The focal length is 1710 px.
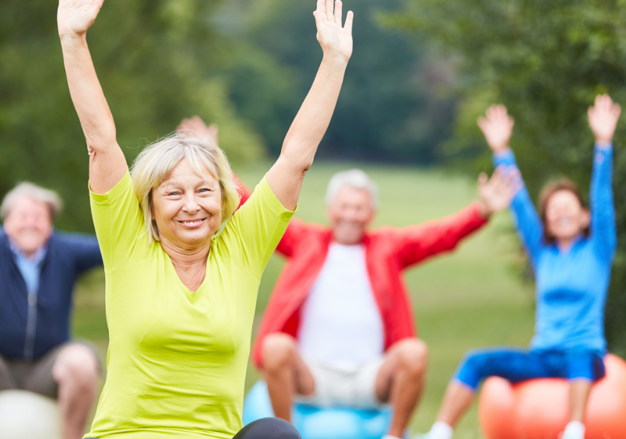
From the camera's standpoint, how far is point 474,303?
3889 centimetres

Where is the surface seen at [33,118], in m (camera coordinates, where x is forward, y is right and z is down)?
(27.81, -4.54, -1.64)

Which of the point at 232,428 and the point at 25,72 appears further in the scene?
the point at 25,72

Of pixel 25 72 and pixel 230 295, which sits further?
pixel 25 72

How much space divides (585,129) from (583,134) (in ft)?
0.16

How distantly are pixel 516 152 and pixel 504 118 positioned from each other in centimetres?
1125

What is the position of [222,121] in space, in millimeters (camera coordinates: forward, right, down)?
(51157, -2711, -2932)

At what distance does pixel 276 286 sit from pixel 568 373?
2033mm

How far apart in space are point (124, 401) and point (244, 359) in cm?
46

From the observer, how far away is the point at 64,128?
28876mm

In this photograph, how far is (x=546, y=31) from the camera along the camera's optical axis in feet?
55.6

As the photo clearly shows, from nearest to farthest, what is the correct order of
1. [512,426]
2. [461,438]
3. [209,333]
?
[209,333], [512,426], [461,438]

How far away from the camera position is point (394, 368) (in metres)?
10.3

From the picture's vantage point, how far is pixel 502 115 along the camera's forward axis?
11.6m

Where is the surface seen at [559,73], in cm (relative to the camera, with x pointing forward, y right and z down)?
(1706, 245, -145)

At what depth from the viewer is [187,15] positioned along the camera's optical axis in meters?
36.8

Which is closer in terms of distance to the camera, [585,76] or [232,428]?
[232,428]

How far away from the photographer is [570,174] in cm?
1884

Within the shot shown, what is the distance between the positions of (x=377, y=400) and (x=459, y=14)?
1165cm

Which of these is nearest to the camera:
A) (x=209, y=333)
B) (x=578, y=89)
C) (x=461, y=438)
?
(x=209, y=333)

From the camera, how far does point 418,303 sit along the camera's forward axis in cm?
4028

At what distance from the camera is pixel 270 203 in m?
5.87

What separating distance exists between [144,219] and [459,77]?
20.0 m
